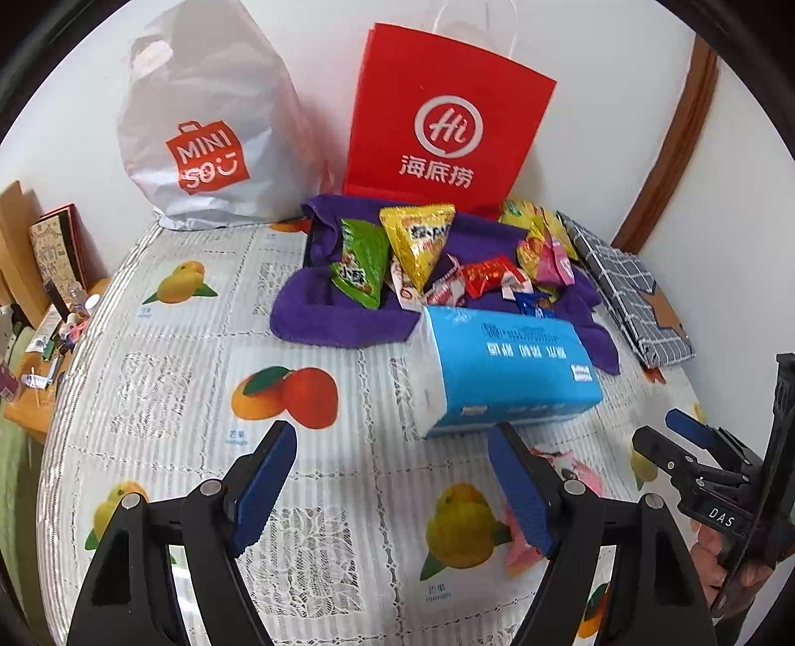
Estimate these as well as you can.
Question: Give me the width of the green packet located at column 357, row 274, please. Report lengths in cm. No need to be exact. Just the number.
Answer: 4

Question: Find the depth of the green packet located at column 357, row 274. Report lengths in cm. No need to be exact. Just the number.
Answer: 27

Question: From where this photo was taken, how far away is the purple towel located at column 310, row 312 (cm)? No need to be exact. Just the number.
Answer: 23

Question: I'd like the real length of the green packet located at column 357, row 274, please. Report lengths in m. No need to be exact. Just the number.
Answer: 0.08

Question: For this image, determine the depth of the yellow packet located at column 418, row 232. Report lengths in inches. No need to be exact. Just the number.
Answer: 10

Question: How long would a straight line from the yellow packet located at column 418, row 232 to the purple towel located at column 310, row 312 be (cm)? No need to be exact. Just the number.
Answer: 12

